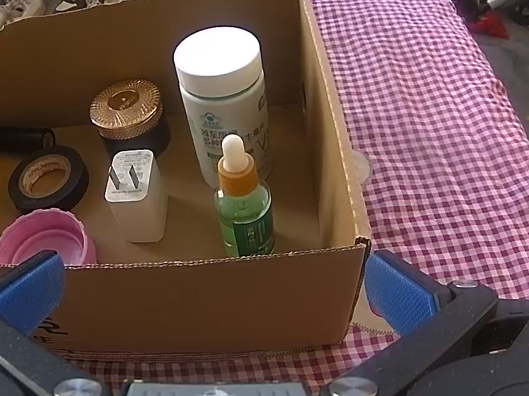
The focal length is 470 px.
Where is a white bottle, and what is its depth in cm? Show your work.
Location: (227, 104)
Edge pixels: (186, 113), (266, 97)
Apparent size = sqrt((266 - 186)**2 + (113 - 97)**2) = 82 px
Actual size ~ 4.8 cm
Depth = focal length * actual size / apparent size = 470 * 4.8 / 82 = 27.5 cm
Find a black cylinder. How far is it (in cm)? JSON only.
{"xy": [16, 140], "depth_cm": 36.9}
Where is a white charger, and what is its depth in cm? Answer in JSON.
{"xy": [135, 195], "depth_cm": 27.4}
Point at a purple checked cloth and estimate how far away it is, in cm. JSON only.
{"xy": [441, 123], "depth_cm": 33.6}
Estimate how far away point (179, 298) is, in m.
0.186
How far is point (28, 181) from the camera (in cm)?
34.5
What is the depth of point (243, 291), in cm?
18.1
